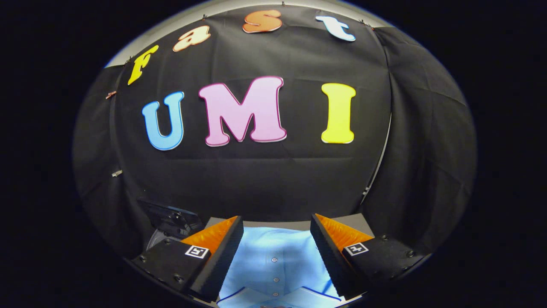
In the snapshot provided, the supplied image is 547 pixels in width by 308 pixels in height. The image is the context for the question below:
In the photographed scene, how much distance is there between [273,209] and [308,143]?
0.429 metres

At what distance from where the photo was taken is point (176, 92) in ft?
1.461

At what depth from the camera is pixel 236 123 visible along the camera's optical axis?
52.4 cm

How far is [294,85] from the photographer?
460 mm

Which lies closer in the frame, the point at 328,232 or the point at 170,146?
the point at 328,232

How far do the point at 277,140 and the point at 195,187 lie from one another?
513 millimetres

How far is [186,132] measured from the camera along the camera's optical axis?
53.0 cm

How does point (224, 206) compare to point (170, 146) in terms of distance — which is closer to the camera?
point (170, 146)

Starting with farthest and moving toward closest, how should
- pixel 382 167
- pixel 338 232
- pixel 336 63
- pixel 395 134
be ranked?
pixel 382 167 → pixel 395 134 → pixel 336 63 → pixel 338 232

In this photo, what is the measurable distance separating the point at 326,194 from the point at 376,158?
0.341m

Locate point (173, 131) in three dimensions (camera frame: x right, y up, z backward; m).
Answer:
(-0.496, 0.157, -0.521)

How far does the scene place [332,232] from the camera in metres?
0.101

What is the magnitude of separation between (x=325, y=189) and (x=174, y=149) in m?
0.786

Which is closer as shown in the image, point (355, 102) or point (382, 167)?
point (355, 102)

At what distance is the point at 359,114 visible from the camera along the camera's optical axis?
0.502 meters

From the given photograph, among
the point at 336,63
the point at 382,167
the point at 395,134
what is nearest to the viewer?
the point at 336,63

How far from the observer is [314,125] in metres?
0.528

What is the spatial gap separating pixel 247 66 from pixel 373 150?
0.714m

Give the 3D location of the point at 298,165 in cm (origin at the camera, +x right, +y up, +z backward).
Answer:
(9.1, -2.9, -59.8)

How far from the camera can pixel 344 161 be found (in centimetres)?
59.3

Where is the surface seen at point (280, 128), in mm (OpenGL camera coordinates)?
(14, 142, -532)

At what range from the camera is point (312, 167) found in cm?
60.3

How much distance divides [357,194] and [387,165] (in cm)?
25.5
